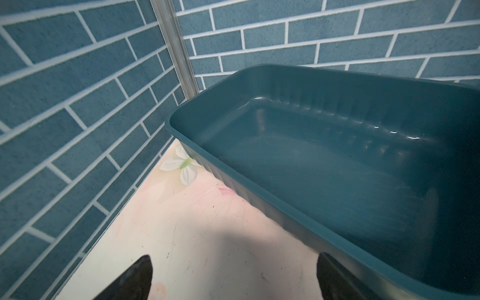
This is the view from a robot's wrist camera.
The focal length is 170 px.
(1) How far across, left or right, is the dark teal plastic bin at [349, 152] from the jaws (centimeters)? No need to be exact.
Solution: right: 17
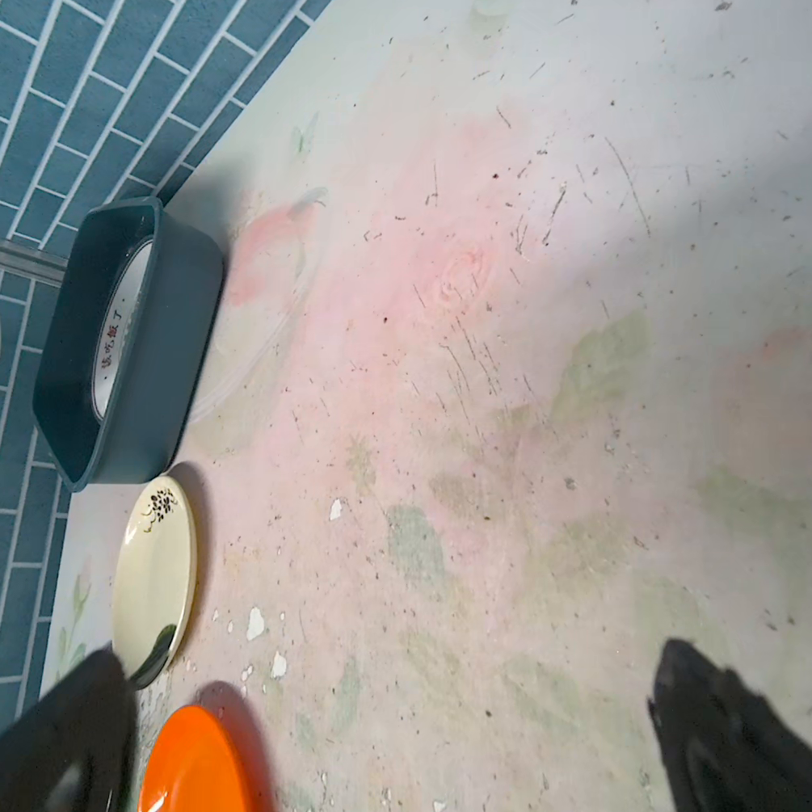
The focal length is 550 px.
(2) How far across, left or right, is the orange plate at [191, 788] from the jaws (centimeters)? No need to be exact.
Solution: left: 12
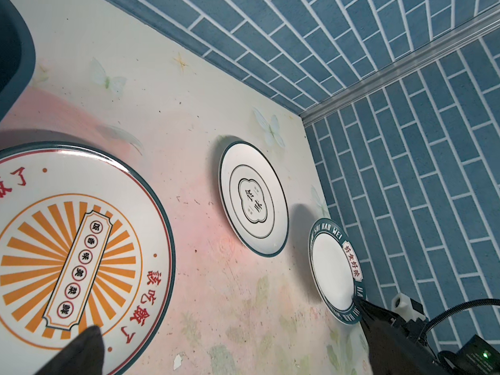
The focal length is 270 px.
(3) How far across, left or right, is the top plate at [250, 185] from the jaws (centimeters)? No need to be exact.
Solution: right: 3
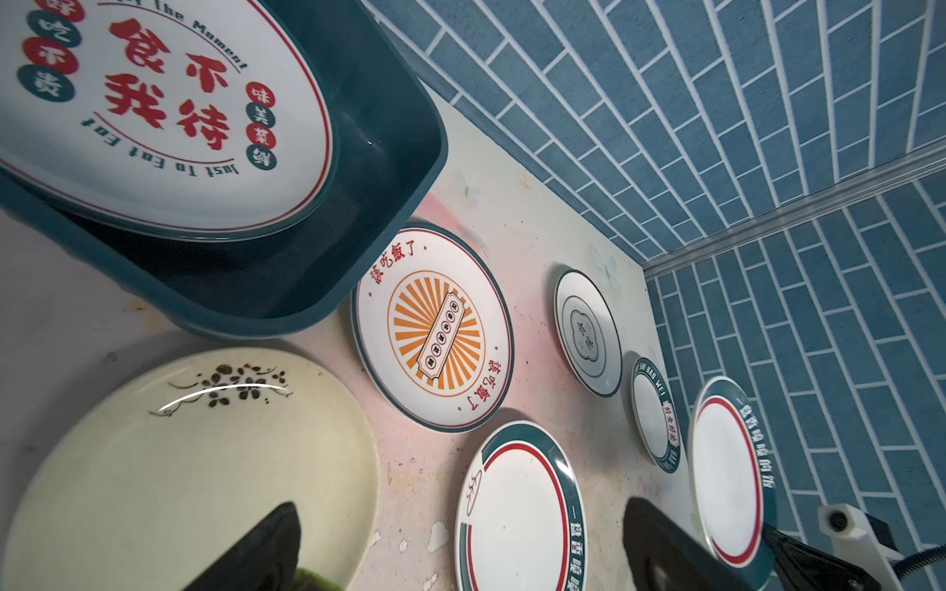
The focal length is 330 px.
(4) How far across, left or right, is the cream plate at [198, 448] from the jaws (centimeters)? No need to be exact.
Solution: left: 14
